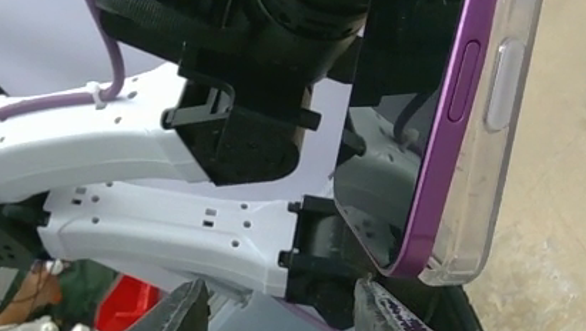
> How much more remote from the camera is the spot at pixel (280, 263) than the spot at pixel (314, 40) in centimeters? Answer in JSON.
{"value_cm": 17.4}
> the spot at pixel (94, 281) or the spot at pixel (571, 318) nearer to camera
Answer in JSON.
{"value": "spot at pixel (571, 318)"}
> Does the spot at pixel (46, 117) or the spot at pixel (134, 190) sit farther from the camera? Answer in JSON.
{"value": "spot at pixel (134, 190)"}
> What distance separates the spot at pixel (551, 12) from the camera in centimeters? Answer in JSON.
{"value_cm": 60.6}
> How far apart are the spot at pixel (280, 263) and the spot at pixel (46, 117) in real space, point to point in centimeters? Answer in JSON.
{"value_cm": 19.0}
